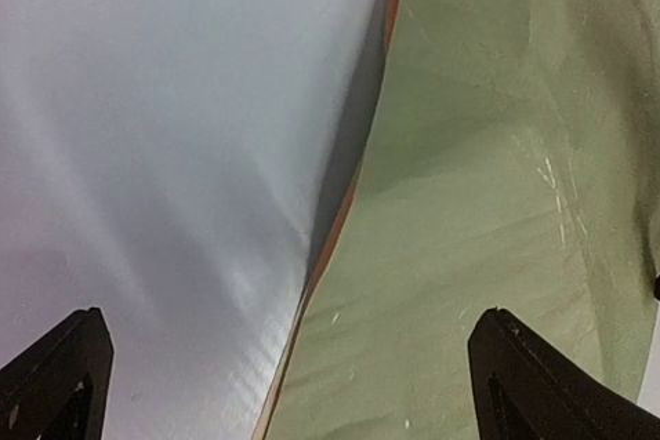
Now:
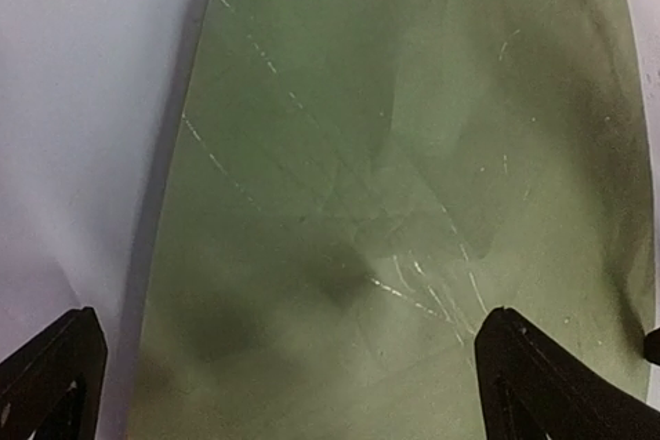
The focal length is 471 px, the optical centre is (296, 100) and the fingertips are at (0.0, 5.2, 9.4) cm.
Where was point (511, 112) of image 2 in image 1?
[590, 61]
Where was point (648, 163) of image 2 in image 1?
out of view
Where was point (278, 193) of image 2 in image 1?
[462, 63]
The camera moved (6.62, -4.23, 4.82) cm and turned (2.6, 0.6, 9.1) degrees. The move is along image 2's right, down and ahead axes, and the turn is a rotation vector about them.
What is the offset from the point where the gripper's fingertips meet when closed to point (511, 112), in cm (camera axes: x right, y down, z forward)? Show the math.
Same point in image 1: (590, 61)
Lens distortion: too large to triangulate
Depth by eye ≈ 19.5 cm
Right of the camera ≈ 9.6 cm
Down from the camera ≈ 0.5 cm
Offset = (right, down, depth) − fingertips = (9.6, 0.5, 19.5) − (0.0, 5.2, 9.4) = (9.6, -4.7, 10.1) cm
Between the fingers? no
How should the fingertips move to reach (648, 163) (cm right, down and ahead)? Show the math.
Same point in image 1: out of view, so can't triangulate
Depth by eye ≈ 23.9 cm
Right of the camera ≈ 22.3 cm
Down from the camera ≈ 4.0 cm
Offset = (right, down, depth) − fingertips = (22.3, 4.0, 23.9) − (0.0, 5.2, 9.4) = (22.3, -1.2, 14.5) cm
Between the fingers? no
